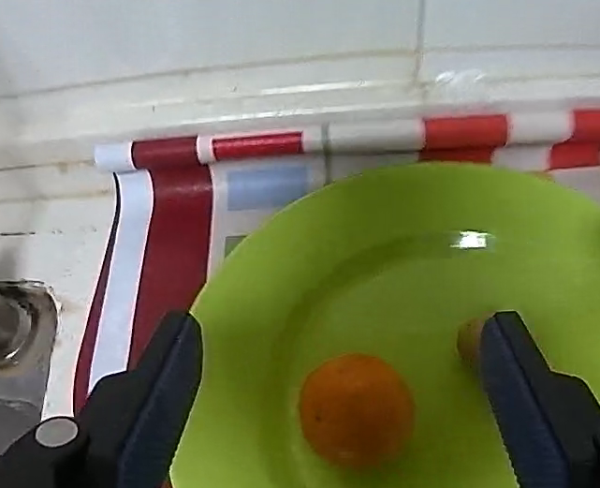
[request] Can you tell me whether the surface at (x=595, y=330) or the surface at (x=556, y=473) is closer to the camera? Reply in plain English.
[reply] The surface at (x=556, y=473), by the look of it.
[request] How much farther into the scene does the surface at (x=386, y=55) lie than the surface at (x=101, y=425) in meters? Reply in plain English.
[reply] The gap is 0.169m.
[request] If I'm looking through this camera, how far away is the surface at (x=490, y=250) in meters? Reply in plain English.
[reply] Roughly 0.247m from the viewpoint.
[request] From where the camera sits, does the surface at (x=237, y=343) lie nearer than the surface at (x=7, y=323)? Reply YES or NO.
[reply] YES
